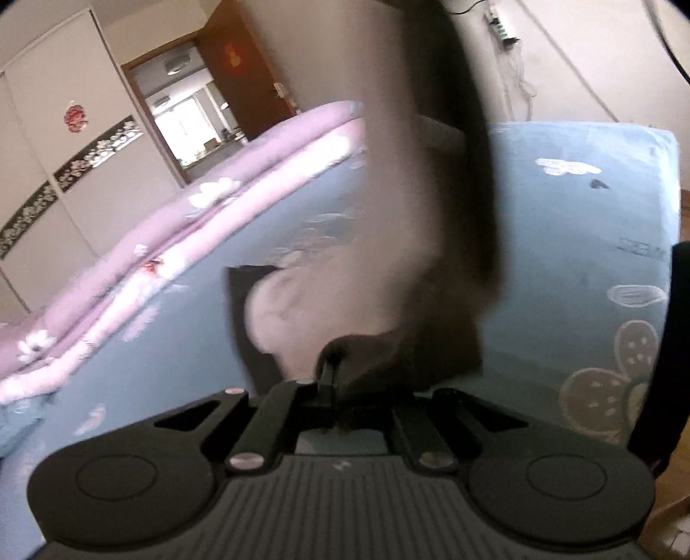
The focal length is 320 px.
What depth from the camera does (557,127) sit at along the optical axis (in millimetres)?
607

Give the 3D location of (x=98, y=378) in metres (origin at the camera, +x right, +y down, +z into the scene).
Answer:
(-0.596, 0.219, 0.605)

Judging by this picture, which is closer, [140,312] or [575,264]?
[575,264]

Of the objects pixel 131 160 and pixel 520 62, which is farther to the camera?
pixel 131 160

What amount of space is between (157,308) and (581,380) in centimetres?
88.0

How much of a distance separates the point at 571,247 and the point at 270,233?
654 millimetres

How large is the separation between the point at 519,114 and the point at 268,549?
160.1 centimetres

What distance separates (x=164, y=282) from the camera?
83.0 centimetres

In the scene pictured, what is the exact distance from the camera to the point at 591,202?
36.7 cm

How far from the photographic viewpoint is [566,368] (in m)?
0.224

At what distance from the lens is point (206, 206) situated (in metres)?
0.861

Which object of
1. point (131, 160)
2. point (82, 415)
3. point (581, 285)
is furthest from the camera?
point (131, 160)

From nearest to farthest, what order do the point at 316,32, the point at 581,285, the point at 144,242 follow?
the point at 581,285 → the point at 144,242 → the point at 316,32

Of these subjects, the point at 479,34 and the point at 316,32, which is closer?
the point at 479,34

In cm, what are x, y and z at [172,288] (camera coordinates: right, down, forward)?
(-46.8, -0.5, 81.3)

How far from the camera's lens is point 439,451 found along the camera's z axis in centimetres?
6.1

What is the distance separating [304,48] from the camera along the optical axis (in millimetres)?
1768

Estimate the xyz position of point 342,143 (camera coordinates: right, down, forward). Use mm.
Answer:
(7, -501, 1021)

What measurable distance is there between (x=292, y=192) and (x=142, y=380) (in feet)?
2.312

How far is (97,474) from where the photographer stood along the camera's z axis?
42 mm

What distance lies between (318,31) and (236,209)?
1602mm

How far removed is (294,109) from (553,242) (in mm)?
2457

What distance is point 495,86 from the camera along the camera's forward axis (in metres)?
1.122
